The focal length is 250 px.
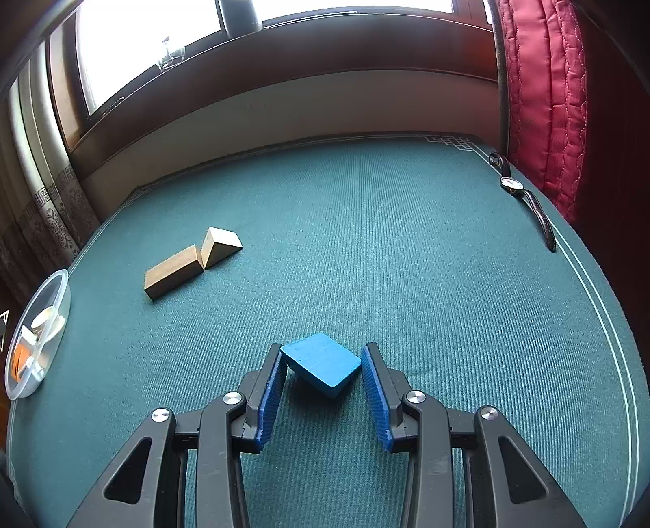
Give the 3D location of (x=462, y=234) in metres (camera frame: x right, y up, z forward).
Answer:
(0.110, 0.040, 0.180)

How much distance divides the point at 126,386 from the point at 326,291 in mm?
168

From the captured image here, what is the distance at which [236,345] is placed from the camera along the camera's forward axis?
14.6cm

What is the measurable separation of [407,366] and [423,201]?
0.16 metres

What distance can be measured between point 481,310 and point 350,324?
0.270 ft

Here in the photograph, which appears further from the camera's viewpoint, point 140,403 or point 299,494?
point 140,403

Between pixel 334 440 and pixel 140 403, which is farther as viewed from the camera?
pixel 140 403

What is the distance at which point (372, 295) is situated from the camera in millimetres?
156

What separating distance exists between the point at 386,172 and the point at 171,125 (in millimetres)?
443

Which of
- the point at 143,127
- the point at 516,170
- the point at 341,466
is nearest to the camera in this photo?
the point at 341,466

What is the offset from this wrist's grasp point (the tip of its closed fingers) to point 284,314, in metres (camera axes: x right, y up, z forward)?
(-0.028, 0.017, 0.027)

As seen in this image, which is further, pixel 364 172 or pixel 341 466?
pixel 364 172

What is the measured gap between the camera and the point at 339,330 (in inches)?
5.63

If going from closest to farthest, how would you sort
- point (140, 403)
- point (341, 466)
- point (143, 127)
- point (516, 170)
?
1. point (341, 466)
2. point (140, 403)
3. point (516, 170)
4. point (143, 127)

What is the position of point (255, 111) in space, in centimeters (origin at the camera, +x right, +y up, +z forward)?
(-12.8, 31.0, 36.0)

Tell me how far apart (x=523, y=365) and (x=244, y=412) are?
0.14 metres

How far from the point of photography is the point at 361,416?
10.8 cm

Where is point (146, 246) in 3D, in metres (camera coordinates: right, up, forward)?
(-0.229, 0.047, 0.255)

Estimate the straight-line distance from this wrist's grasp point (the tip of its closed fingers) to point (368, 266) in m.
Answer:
0.07

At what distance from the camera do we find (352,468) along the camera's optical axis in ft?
0.30

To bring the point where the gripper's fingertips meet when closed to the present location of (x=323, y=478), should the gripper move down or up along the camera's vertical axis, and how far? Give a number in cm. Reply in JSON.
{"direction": "down", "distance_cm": 5.2}

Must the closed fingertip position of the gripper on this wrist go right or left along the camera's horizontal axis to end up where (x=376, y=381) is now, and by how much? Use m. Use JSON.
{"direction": "right", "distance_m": 0.018}

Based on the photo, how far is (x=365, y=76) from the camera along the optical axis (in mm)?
306

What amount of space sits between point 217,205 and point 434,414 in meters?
0.31

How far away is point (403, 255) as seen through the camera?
174mm

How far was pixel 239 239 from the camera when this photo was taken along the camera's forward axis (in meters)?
0.22

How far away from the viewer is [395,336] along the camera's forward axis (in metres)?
0.13
